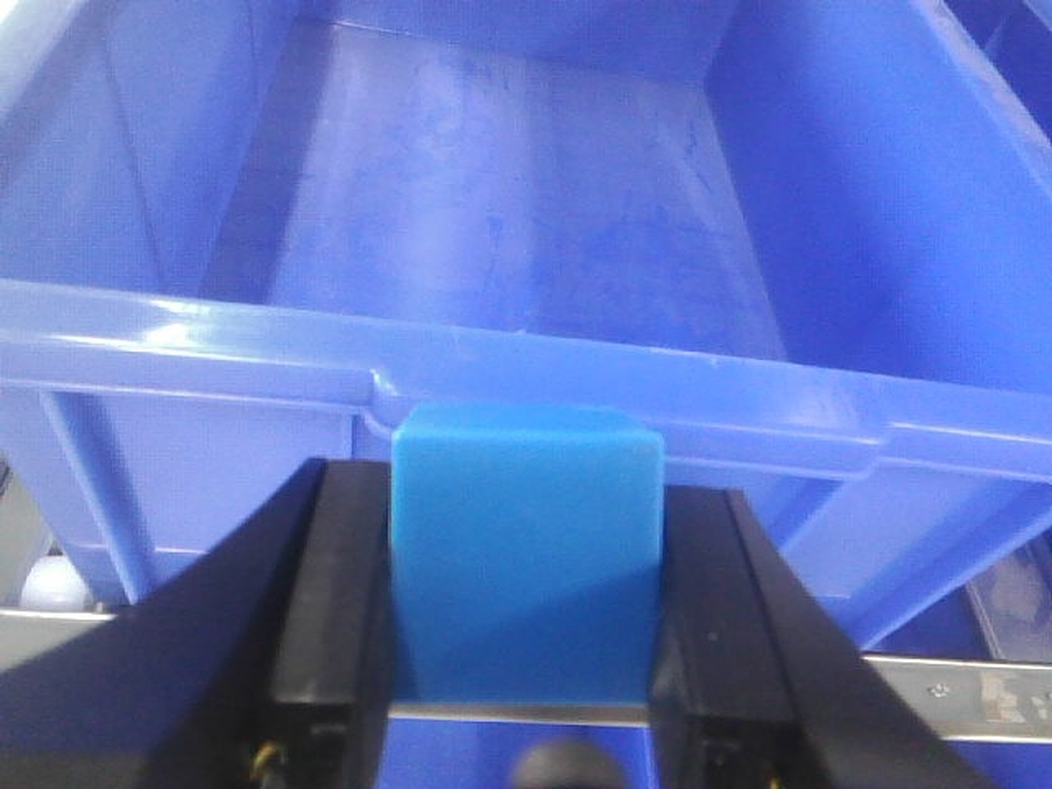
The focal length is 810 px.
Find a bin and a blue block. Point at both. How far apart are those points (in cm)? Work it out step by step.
Bin: pixel (750, 226), depth ≈ 51.9 cm
Blue block: pixel (528, 505), depth ≈ 9.8 cm
Difference in the image plane ≈ 18.4 cm
Depth difference = 51.9 - 9.8 = 42.1 cm
Distance = sqrt(difference in the image plane^2 + depth difference^2) = sqrt(18.4^2 + 42.1^2) = 45.9 cm
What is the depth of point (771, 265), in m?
0.484
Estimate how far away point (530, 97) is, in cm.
58.1
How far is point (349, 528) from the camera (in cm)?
10.0
